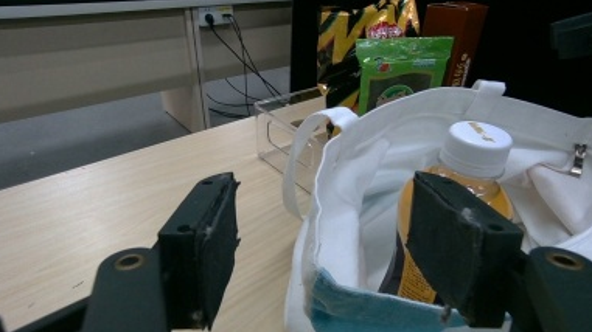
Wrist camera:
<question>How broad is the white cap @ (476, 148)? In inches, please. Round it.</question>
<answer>1in</answer>
